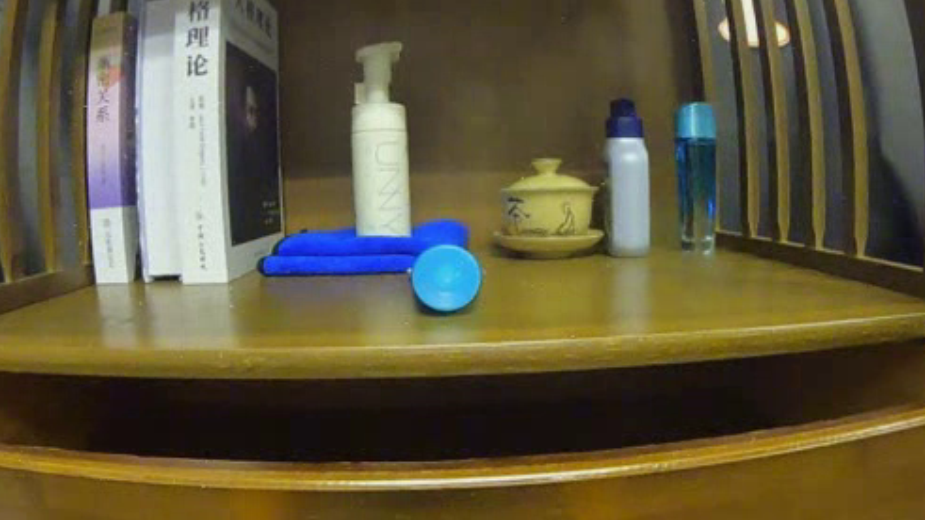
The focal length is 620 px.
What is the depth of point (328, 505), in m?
0.140
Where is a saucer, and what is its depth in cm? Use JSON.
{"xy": [549, 247], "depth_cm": 45.9}
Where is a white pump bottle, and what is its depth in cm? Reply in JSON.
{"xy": [381, 144], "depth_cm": 45.9}
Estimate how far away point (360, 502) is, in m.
0.140
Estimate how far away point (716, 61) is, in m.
0.499
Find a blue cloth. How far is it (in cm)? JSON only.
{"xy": [330, 247], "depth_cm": 43.5}
